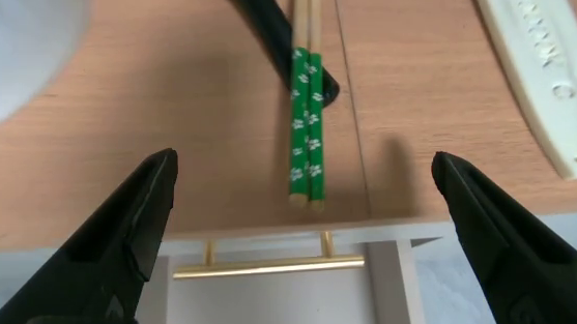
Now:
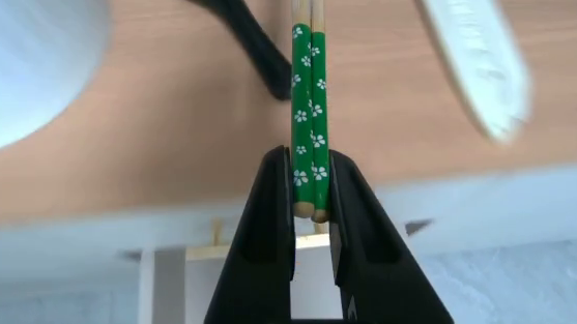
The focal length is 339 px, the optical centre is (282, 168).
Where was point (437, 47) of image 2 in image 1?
[498, 53]
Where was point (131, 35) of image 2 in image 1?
[115, 12]
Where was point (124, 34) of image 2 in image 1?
[107, 10]
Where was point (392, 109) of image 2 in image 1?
[444, 128]
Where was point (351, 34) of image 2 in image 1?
[392, 30]
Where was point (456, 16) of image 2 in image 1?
[523, 16]
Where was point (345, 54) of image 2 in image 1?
[385, 54]
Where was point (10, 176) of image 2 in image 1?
out of view
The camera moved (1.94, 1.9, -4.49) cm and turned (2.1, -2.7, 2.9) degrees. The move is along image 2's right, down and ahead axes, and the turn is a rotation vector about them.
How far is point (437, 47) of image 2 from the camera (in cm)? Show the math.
Same point in image 1: (498, 53)
Lens distortion: small
Corrected for the turn = (498, 53) rotated by (-2.1, 2.7, -2.9) degrees = (512, 52)
Disparity in x = 512 − 437 = 75 px
Pixels from centre = 512 − 282 = 230 px
Depth = (focal length × move right − pixels from centre × move ahead) ÷ disparity = (339 × 1.94 − 230 × (-4.49)) ÷ 75 = (657.66 − (-1032.7)) ÷ 75 = 1690.36 ÷ 75 = 22.5 cm
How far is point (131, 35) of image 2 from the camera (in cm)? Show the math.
Same point in image 1: (115, 12)
Lens distortion: small
Corrected for the turn = (115, 12) rotated by (-2.1, 2.7, -2.9) degrees = (130, 38)
Disparity in y = 38 − 35 = 3 px, too small to triangulate
Estimated depth ≈ 24.5 cm
